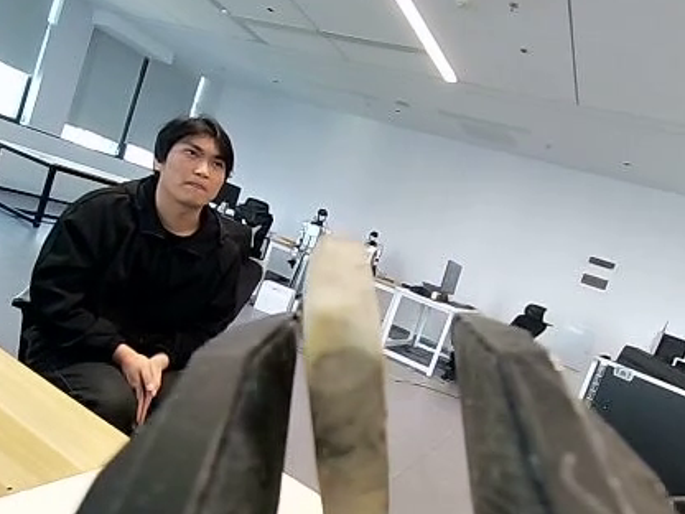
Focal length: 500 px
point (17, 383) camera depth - 0.725 meters.
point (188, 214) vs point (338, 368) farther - Point (188, 214).
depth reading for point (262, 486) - 0.070 meters.
